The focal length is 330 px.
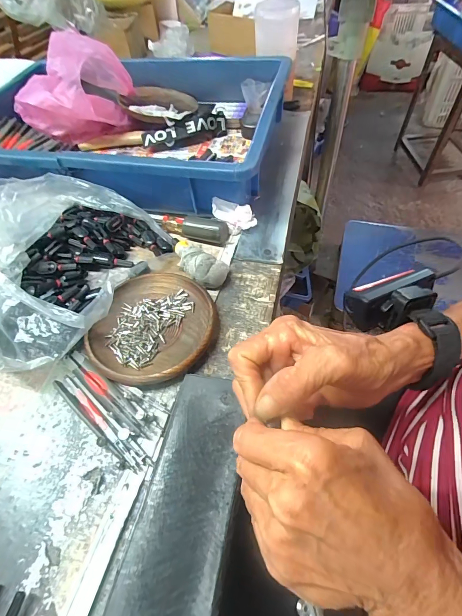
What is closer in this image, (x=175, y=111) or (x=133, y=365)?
(x=133, y=365)

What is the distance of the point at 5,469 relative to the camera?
0.25 metres

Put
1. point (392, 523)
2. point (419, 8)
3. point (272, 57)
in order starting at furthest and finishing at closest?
point (419, 8), point (272, 57), point (392, 523)

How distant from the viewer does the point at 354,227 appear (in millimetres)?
1112

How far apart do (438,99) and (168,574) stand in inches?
80.95

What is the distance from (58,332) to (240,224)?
0.692 feet

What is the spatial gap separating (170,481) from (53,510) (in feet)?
0.28

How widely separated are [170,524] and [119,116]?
1.658ft

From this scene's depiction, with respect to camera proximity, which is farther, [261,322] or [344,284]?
[344,284]

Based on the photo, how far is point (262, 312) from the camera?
1.037 feet

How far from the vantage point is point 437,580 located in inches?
5.39

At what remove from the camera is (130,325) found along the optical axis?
302 millimetres

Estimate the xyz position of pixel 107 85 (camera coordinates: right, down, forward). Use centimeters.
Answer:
(-18.6, -33.5, 49.8)

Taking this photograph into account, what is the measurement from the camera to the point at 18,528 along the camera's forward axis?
22.4 centimetres

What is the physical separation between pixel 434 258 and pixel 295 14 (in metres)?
0.80

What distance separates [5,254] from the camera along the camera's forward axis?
307mm

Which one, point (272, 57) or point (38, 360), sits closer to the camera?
point (38, 360)

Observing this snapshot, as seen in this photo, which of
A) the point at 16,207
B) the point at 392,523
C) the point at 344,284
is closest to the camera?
the point at 392,523

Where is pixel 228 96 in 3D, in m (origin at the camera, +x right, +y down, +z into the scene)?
(-0.004, -0.330, 0.516)

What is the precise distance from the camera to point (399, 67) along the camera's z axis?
1746 mm

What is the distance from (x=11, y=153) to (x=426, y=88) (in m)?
2.13

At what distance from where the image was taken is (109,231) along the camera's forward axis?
14.77 inches

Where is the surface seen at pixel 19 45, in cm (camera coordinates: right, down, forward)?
(-57.2, -71.0, 89.5)
